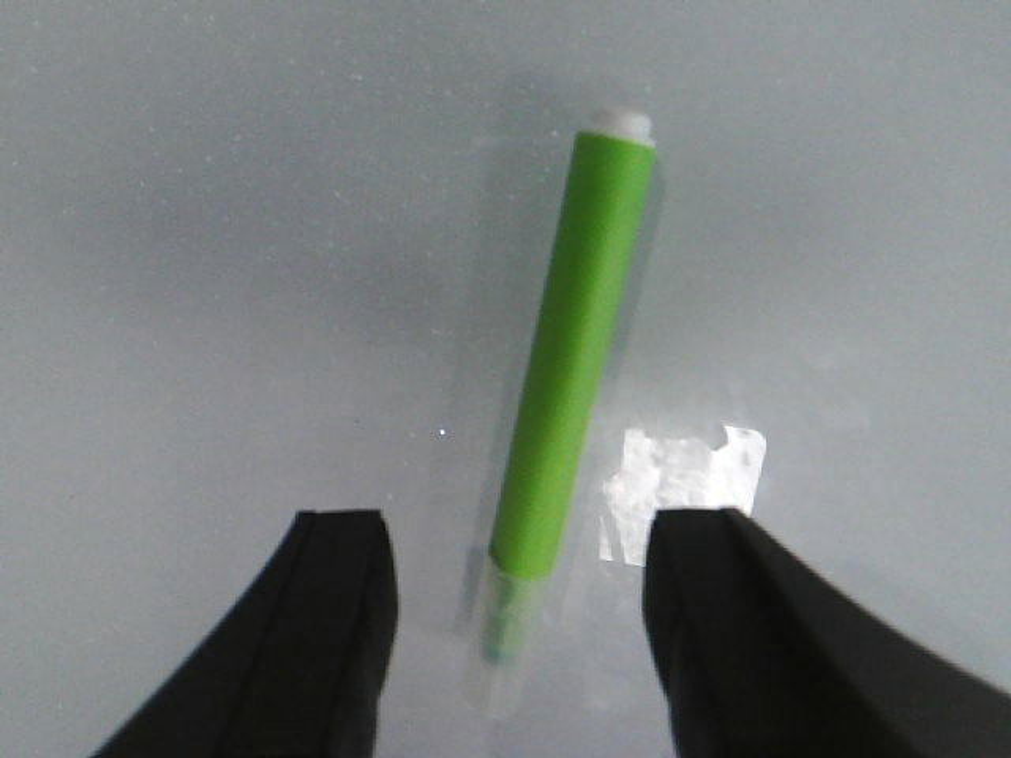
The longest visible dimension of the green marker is 5 inches.
